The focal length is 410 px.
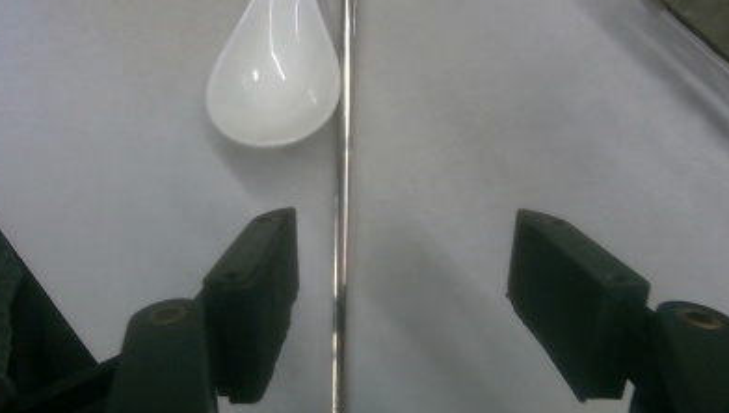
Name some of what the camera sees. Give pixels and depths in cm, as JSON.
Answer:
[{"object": "slim metal chopstick", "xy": [343, 172], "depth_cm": 14.4}, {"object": "white ceramic spoon", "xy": [276, 73], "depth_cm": 13.8}]

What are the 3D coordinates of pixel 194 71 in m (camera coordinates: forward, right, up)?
(0.148, -0.062, 0.049)

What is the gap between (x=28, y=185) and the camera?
140 mm

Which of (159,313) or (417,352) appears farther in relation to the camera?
(417,352)

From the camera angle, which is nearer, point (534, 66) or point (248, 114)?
point (248, 114)

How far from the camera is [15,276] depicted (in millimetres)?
136

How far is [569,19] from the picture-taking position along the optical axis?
0.509ft

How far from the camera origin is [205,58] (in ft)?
0.490

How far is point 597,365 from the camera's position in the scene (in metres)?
0.069

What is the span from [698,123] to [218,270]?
17.6cm

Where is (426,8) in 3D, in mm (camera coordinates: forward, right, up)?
(154, 24, 76)

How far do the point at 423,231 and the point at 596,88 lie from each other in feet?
0.282

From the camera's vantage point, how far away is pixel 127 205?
14.0 cm

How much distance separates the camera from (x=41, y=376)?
13.2 cm

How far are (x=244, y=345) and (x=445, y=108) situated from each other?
0.111m

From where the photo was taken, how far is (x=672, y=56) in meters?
0.154

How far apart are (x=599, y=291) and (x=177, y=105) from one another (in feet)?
0.468

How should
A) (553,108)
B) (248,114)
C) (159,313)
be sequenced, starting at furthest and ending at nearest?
(553,108)
(248,114)
(159,313)
